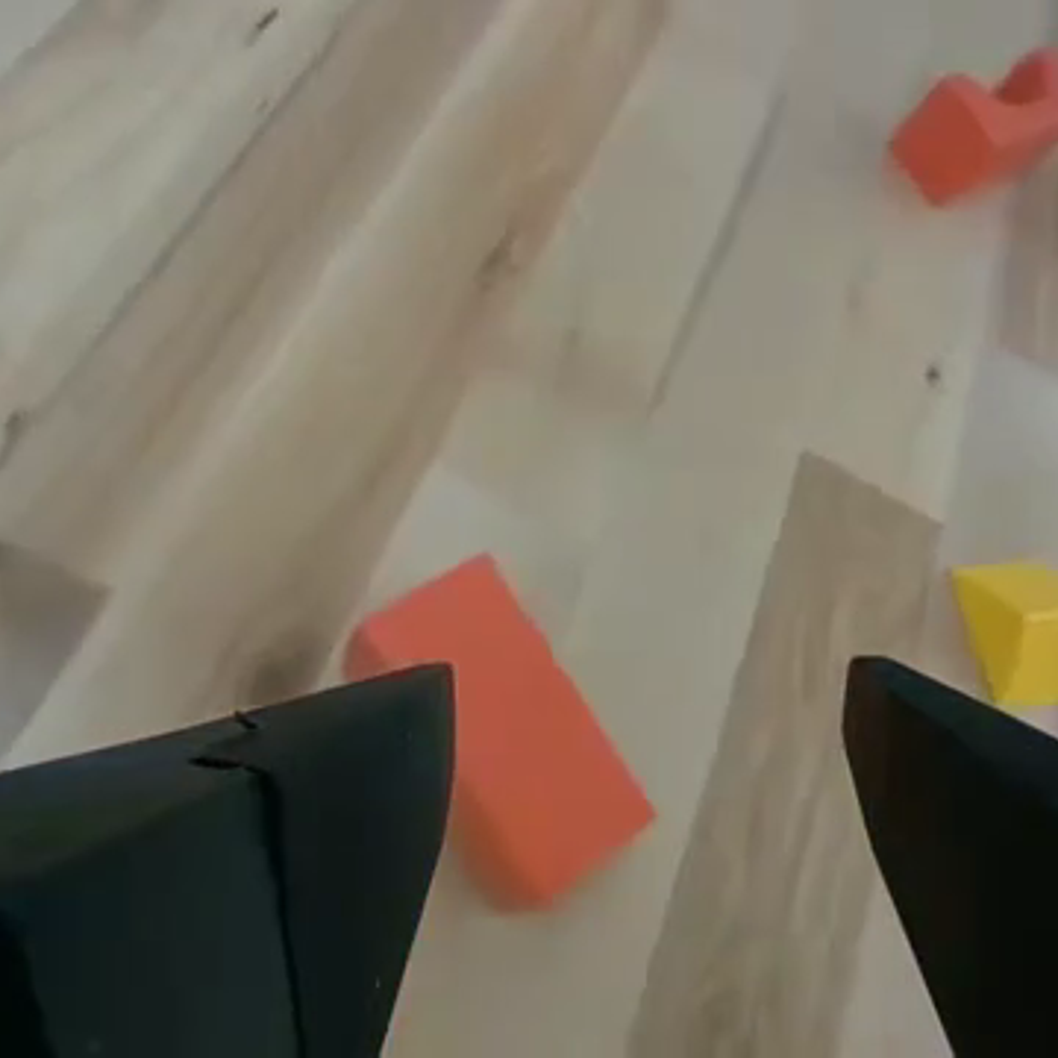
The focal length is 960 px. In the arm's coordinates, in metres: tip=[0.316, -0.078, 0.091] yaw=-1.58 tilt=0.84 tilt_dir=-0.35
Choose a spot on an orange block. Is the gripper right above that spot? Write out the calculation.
Orange block: at (548, 794)
Where the gripper would land: (487, 796)
Offset right in the image ≈ 0.011 m
Offset up in the image ≈ 0.001 m
Image right, in the arm's axes = (cos(yaw), sin(yaw)) = (cos(-1.58), sin(-1.58)) = (-0.009, -1.000)
Image up, in the arm's axes = (-sin(yaw), cos(yaw)) = (1.000, -0.009)
Move = offset right × image right + offset up × image up = 0.011 × (-0.009, -1.000) + 0.001 × (1.000, -0.009) = (0.001, -0.011) m
Goal = tip + move = (0.316, -0.078) + (0.001, -0.011) = (0.317, -0.089) m
Length of the move = √(0.001² + (-0.011)²) = 0.011 m
Lined up (within 0.02 m)? 0.011 < 0.02, so yes
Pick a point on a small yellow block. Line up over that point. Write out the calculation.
Small yellow block: at (1038, 618)
Where the gripper would land: (487, 796)
Offset right in the image ≈ 0.149 m
Offset up in the image ≈ 0.055 m
Image right, in the arm's axes = (cos(yaw), sin(yaw)) = (cos(-1.58), sin(-1.58)) = (-0.009, -1.000)
Image up, in the arm's axes = (-sin(yaw), cos(yaw)) = (1.000, -0.009)
Move = offset right × image right + offset up × image up = 0.149 × (-0.009, -1.000) + 0.055 × (1.000, -0.009) = (0.054, -0.149) m
Goal = tip + move = (0.316, -0.078) + (0.054, -0.149) = (0.370, -0.227) m
Length of the move = √(0.054² + (-0.149)²) = 0.158 m
Lined up to begin with (within 0.02 m)? 0.158 ≥ 0.02, so no
